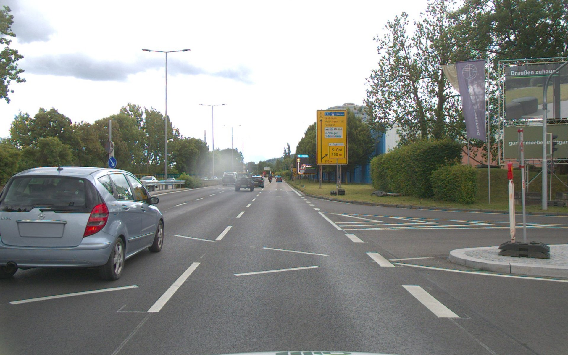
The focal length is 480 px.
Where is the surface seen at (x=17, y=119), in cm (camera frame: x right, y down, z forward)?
(-4064, -795, 7156)

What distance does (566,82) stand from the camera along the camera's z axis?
22898 mm

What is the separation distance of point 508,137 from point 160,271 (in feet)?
68.0

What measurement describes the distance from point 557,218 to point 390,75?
2539cm

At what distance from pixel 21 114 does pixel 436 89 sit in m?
62.8

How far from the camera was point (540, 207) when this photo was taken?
21608 mm

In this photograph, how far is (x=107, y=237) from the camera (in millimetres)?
6242

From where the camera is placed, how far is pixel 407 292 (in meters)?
6.63

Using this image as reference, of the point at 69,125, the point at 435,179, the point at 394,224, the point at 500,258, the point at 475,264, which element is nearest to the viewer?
the point at 475,264

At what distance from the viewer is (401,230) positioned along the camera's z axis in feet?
46.3

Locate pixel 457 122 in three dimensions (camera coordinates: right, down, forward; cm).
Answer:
(1266, -376, 3583)

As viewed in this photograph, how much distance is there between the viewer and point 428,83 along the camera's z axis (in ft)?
141

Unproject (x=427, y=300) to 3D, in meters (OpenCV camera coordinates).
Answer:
(1.82, 1.57, 6.27)

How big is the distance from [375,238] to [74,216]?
8153 millimetres

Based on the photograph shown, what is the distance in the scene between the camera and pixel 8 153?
4581 centimetres

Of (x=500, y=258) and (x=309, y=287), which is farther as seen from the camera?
(x=500, y=258)

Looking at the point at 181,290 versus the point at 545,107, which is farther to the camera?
the point at 545,107

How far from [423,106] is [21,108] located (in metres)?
61.6

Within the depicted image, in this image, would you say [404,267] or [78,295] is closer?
[78,295]

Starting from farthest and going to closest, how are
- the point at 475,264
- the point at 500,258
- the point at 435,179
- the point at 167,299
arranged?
1. the point at 435,179
2. the point at 500,258
3. the point at 475,264
4. the point at 167,299

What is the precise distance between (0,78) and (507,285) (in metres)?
47.4

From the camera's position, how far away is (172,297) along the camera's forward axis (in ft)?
20.4

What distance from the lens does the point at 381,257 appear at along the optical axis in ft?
30.7
